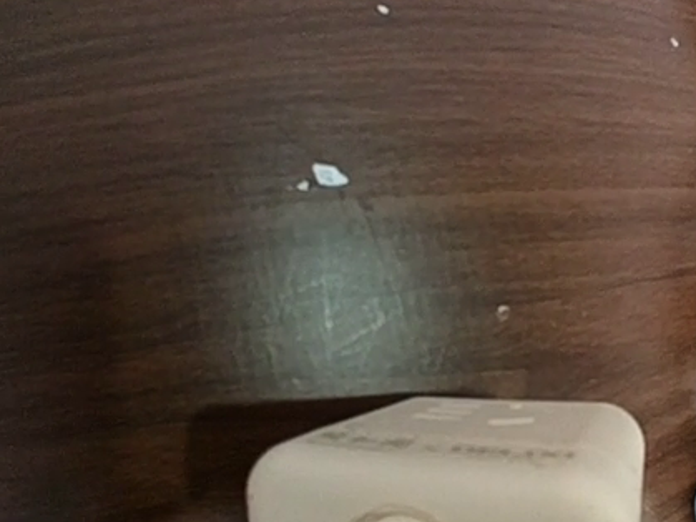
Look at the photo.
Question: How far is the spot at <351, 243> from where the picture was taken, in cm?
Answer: 12.8 cm

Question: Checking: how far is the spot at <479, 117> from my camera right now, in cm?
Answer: 14.0 cm

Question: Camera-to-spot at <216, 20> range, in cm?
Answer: 12.4 cm

